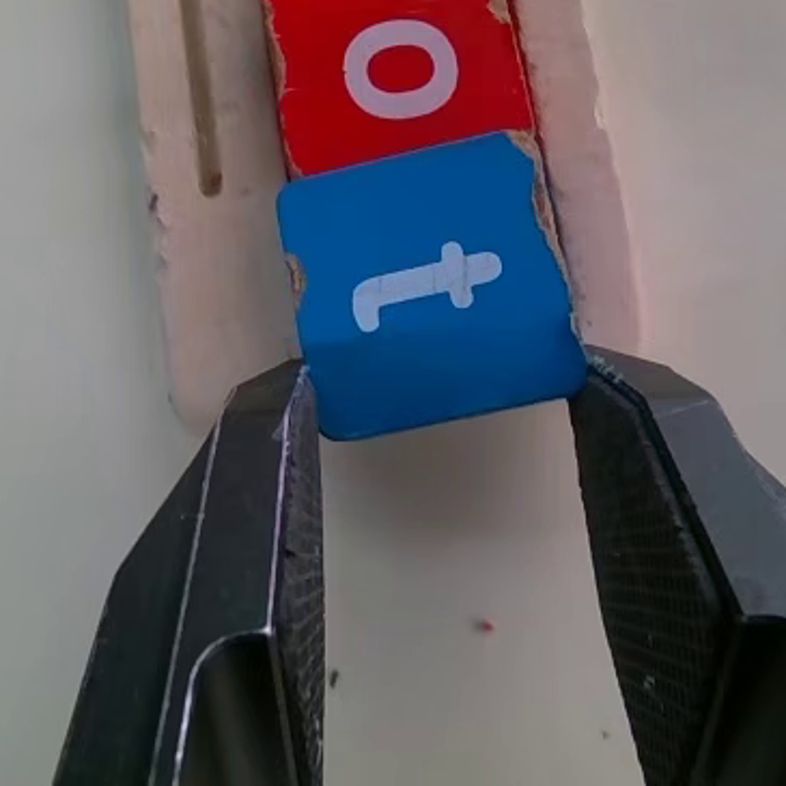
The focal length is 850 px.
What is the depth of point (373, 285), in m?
0.09
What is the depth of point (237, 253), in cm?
11.1
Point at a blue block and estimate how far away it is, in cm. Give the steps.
Location: (429, 283)
Endpoints: (401, 157), (457, 416)
Span in pixels = √((457 - 401)² + (416 - 157)²) = 265 px
Physical span ≈ 3.0 cm
Depth = focal length × physical span / span in pixels = 850 × 3.0 / 265 = 9.6 cm
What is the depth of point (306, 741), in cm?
6.7
